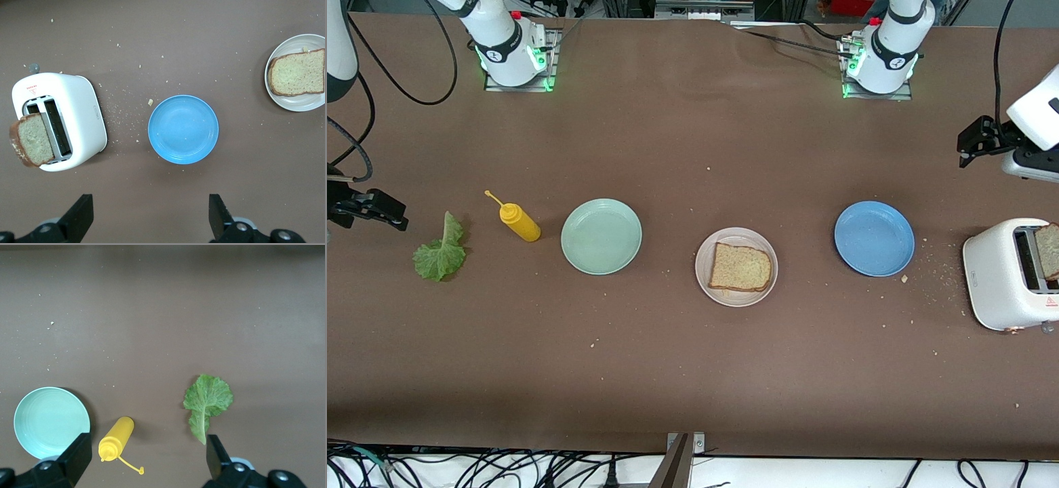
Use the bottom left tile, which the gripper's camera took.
Sideways distance, fingertips to the lettuce @ (207, 402)?
Options: 4.9 inches left | 4.9 inches right
4.9 inches right
How far must I push the gripper forward so the fingertips line up with the lettuce @ (207, 402)?
Options: 12.7 inches | 19.4 inches | 29.5 inches
12.7 inches
